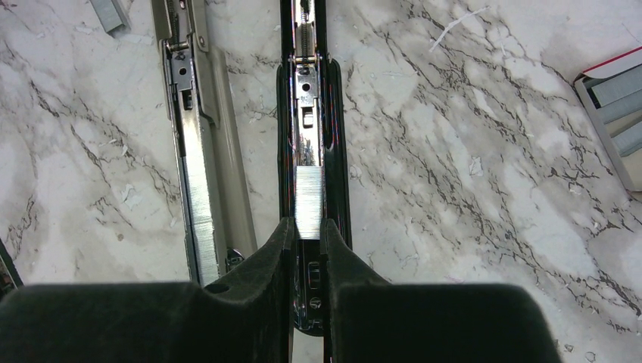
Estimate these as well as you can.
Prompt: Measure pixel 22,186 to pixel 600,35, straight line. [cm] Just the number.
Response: 36.1

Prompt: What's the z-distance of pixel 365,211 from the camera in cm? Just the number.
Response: 19.1

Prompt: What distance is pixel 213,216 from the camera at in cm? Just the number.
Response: 16.9

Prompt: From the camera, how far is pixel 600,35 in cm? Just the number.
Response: 18.4

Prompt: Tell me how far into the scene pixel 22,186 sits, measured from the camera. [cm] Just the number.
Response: 20.7

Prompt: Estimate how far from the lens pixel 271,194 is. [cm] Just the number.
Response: 19.5

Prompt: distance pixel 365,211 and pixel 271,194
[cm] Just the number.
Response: 5.6

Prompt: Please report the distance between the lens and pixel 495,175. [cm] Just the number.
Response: 18.6

